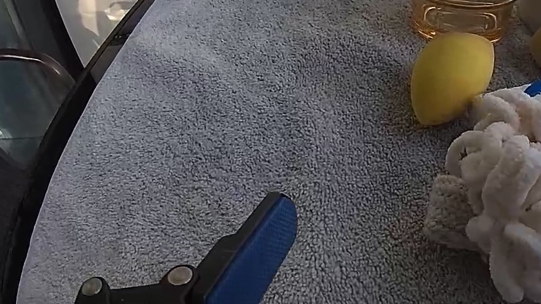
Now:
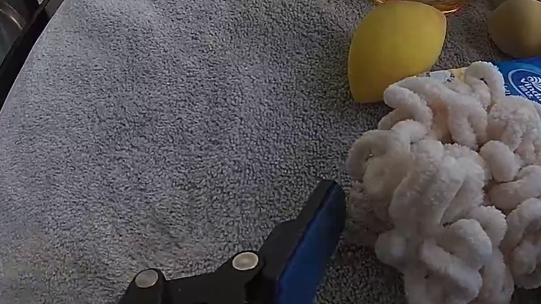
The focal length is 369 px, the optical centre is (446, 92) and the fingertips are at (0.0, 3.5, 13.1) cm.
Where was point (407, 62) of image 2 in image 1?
[463, 88]
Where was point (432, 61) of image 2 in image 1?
[484, 85]
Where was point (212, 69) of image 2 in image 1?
[282, 106]
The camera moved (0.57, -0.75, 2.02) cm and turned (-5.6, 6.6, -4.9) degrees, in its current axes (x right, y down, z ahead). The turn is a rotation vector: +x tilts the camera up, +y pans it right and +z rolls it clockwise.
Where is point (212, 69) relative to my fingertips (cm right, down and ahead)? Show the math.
Match in image 1: (282, 106)
Lens distortion: too large to triangulate
Estimated depth ≈ 15.8 cm
Right of the camera ≈ -11.8 cm
Down from the camera ≈ -1.2 cm
Offset = (right, down, depth) - fingertips = (-11.8, -1.2, 15.8) - (0.0, 3.5, 13.1) = (-11.8, -4.7, 2.7) cm
If I closed now, would that point be between the fingertips? no
